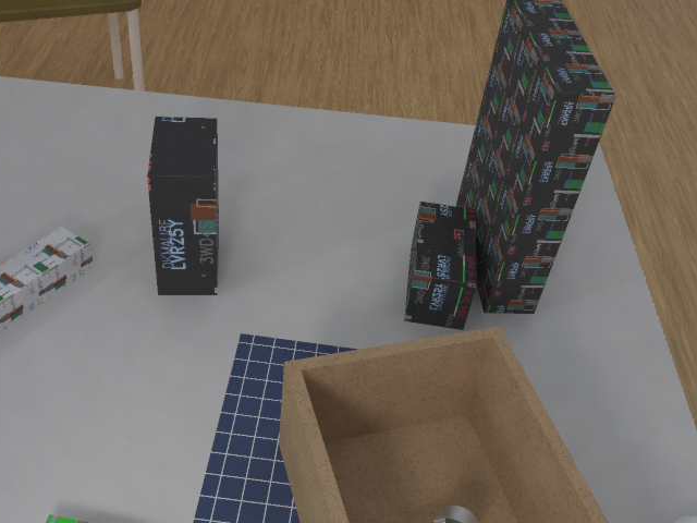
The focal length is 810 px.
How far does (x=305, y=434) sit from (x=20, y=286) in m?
0.372

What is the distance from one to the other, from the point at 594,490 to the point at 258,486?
1.028 ft

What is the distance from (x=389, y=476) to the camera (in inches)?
29.18

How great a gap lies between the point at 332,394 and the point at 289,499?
102 millimetres

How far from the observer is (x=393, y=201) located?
3.412ft

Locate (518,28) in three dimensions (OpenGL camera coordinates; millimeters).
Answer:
(172, 234, -810)

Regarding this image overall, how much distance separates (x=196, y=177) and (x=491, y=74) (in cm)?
35.5

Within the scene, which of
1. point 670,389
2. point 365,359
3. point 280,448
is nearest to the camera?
point 365,359

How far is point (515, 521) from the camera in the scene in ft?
2.364

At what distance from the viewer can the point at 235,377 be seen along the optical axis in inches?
31.88

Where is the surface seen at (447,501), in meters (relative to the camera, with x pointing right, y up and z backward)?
(0.089, -0.217, -0.728)

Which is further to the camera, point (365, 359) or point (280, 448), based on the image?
point (280, 448)

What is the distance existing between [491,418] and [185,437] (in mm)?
285

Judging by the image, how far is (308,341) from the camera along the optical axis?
2.802 feet

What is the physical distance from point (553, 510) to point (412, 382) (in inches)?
6.44

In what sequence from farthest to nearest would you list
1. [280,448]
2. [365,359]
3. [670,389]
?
[670,389], [280,448], [365,359]

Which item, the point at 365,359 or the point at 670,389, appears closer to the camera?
the point at 365,359

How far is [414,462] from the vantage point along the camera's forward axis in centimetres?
75.5

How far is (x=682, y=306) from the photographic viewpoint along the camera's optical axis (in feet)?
7.064

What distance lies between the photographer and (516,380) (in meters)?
0.687

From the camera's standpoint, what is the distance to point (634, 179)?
2560 mm

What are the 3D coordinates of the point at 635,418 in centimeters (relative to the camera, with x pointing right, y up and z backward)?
(29.4, -16.1, -82.2)
